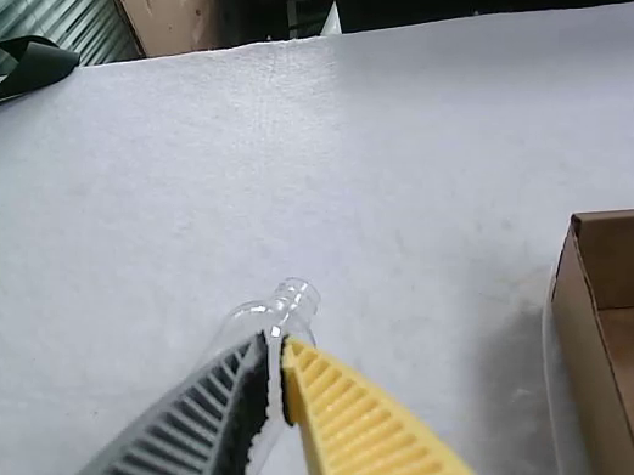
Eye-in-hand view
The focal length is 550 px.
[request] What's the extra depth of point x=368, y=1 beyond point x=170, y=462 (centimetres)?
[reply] 48.3
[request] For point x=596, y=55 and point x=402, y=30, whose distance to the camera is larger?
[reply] point x=402, y=30
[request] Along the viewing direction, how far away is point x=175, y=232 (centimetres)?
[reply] 30.9
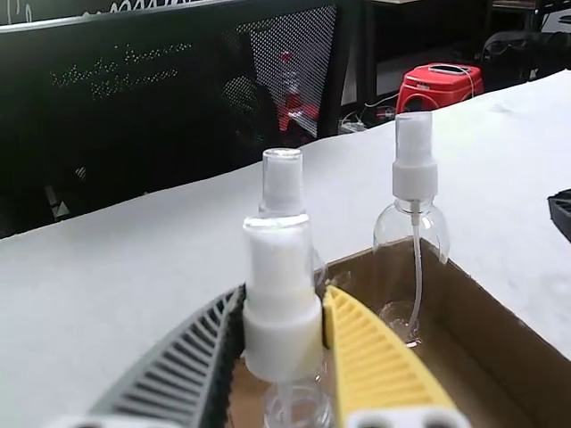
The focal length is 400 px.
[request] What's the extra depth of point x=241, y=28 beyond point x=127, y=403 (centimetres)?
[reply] 39.1
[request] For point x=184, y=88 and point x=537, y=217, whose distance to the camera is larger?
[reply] point x=184, y=88
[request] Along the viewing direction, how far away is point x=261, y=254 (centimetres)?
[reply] 11.1
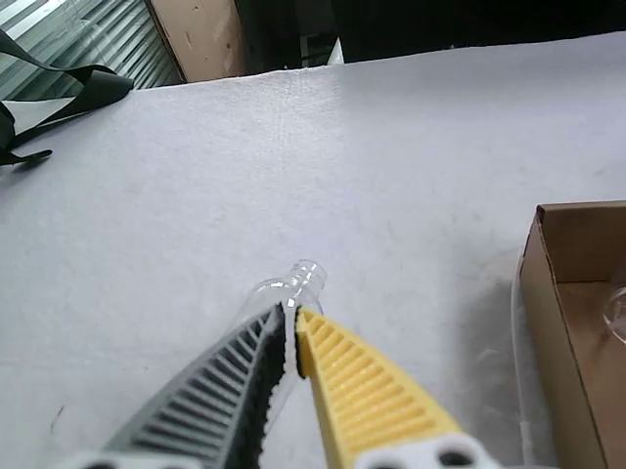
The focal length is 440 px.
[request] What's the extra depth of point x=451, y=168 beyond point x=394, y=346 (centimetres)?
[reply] 8.6
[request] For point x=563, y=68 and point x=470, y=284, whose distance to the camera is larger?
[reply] point x=563, y=68
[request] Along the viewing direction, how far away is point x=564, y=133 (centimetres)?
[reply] 31.8
